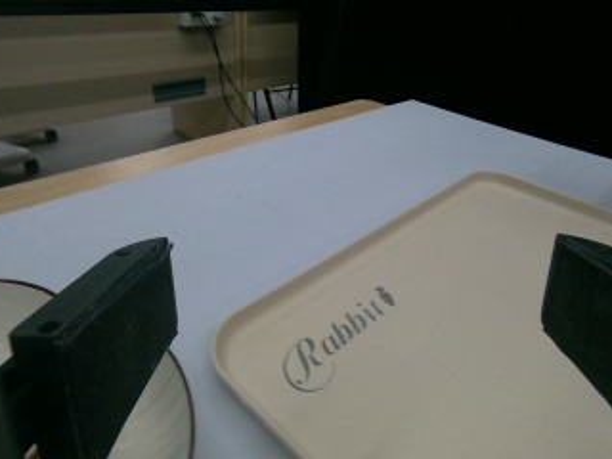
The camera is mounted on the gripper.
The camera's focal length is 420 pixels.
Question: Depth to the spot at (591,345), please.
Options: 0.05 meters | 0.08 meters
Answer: 0.08 meters

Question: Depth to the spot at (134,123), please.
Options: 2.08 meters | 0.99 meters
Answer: 2.08 meters

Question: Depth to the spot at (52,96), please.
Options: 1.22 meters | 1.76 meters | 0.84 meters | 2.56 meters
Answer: 1.22 meters

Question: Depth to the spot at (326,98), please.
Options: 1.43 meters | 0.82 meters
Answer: 1.43 meters

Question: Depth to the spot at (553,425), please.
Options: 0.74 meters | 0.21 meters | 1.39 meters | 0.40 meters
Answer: 0.21 meters

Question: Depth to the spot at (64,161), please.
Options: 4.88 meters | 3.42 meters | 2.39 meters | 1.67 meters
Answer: 1.67 meters

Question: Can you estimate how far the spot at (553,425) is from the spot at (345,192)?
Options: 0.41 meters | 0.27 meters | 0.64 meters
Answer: 0.27 meters

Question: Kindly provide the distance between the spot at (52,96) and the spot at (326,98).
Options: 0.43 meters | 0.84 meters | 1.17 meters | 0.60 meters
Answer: 0.84 meters

